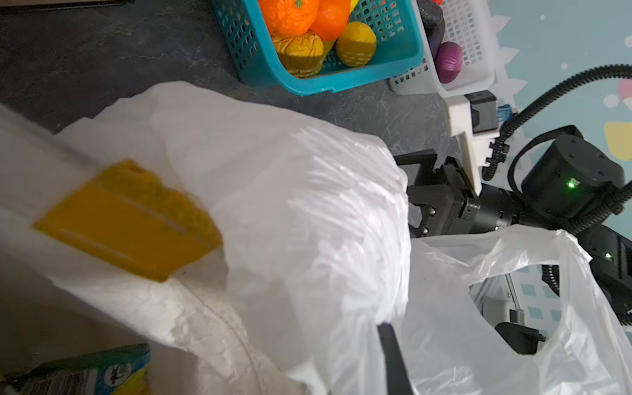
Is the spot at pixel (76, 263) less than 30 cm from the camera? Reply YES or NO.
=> YES
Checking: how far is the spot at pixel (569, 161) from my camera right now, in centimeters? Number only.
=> 24.0
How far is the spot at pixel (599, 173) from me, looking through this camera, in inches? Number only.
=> 9.4
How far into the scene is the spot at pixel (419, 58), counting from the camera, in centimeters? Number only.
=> 40.7
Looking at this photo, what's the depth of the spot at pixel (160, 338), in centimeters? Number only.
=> 16.4
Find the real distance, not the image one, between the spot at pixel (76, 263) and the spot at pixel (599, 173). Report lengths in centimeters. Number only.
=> 34.1
